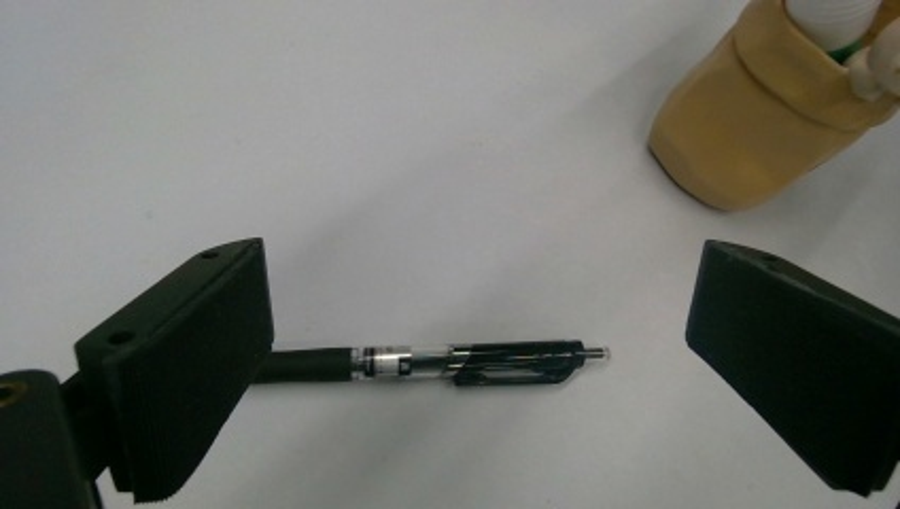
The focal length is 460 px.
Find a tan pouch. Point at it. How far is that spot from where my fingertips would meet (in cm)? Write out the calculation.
Where the fingertips would meet: at (490, 263), depth: about 11.2 cm
Tan pouch: at (760, 113), depth: about 17.6 cm
Forward = object depth - fingertip depth = 17.6 - 11.2 = 6.4 cm
Right of the fingertips: about 11.0 cm
Down from the fingertips: about -5.7 cm
Total distance = sqrt(forward^2 + right^2 + down^2) = sqrt(6.4^2 + 11.0^2 + (-5.7)^2) = 13.9 cm
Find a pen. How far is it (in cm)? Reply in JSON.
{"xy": [527, 363], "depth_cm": 17.1}
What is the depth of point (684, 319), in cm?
19.5
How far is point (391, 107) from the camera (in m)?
0.216
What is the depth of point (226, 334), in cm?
7.7
